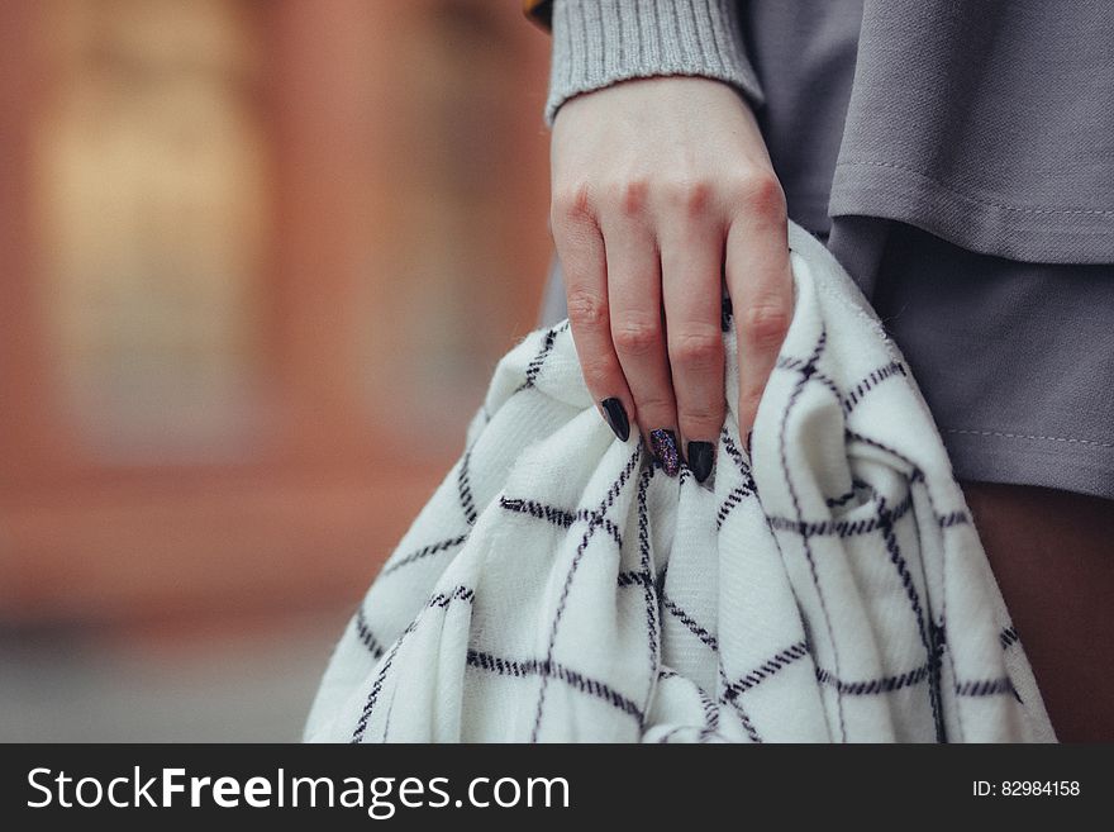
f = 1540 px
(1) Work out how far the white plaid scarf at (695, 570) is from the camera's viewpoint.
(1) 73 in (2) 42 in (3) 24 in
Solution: (3) 24 in
